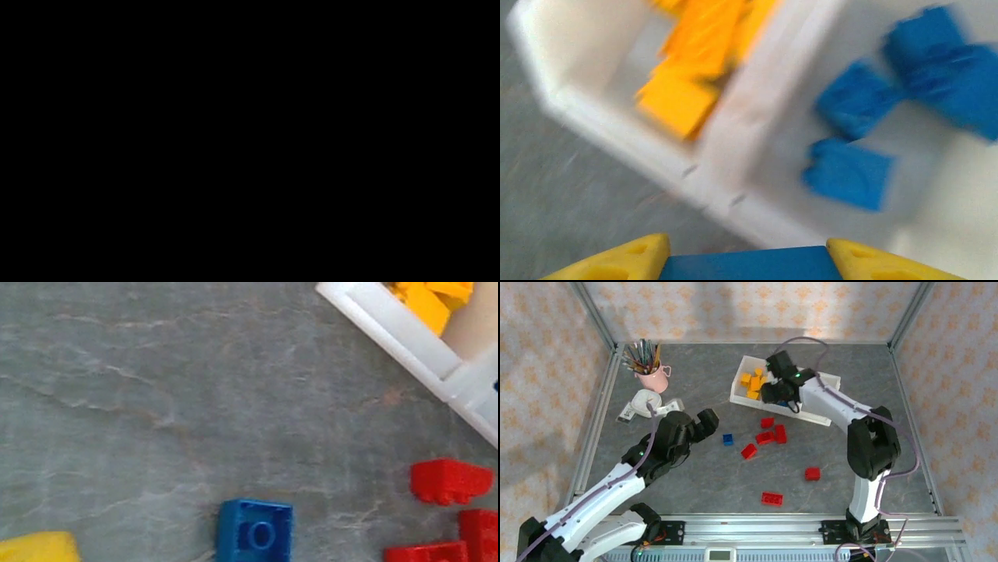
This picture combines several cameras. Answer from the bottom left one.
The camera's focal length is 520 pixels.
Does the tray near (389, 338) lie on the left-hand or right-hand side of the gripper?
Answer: Right
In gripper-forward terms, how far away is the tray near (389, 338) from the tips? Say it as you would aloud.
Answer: Nine inches
